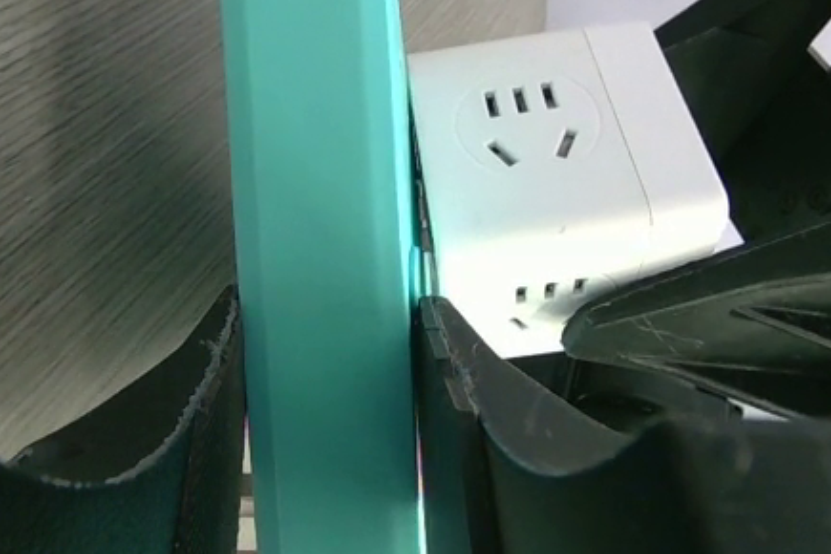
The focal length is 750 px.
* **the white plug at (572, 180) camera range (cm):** 15.3
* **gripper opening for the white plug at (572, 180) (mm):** 59
